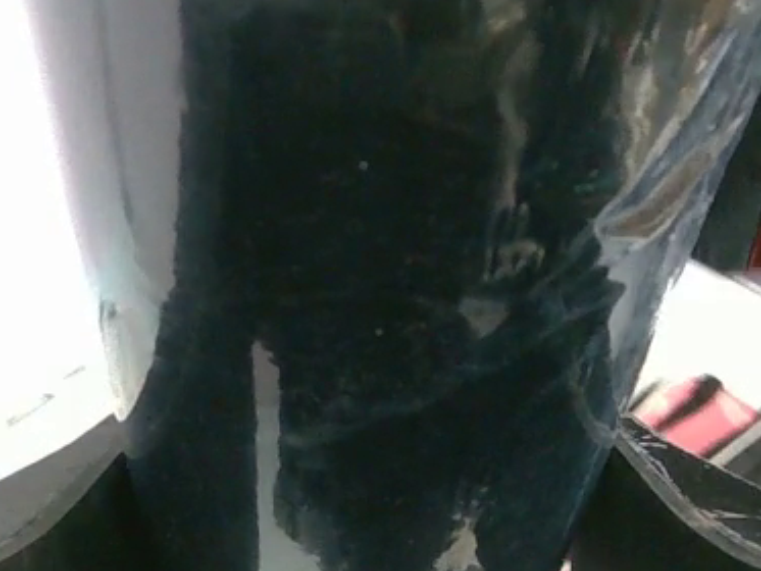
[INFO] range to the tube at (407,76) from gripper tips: 10 centimetres
